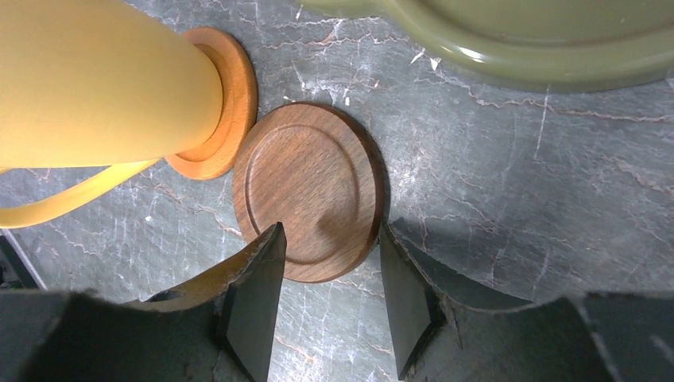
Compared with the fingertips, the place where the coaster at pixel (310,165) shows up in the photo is higher.
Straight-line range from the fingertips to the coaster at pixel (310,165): 4 centimetres.
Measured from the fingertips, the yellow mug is 10 centimetres away.
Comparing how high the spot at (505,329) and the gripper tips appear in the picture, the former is lower.
